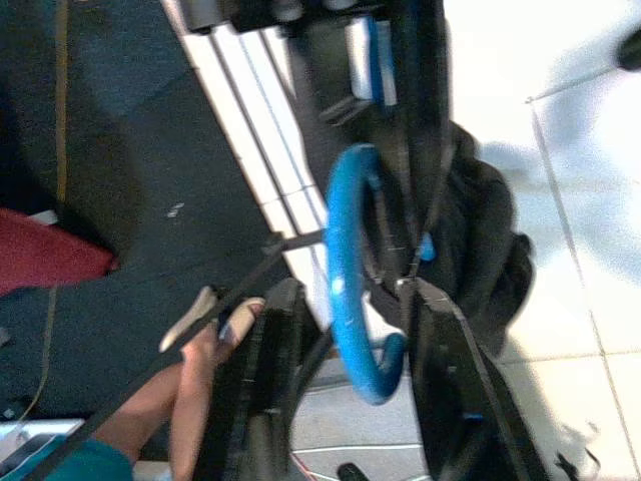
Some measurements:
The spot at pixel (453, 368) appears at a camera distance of 74 millimeters.
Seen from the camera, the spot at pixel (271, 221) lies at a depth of 1002 millimeters.
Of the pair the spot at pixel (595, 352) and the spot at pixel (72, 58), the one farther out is the spot at pixel (72, 58).
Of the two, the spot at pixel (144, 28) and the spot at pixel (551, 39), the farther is the spot at pixel (144, 28).
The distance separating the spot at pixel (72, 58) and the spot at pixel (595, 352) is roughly 1403 millimeters.
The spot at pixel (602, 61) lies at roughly 648 millimeters from the camera.
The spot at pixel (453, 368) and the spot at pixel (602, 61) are 782 millimeters apart.
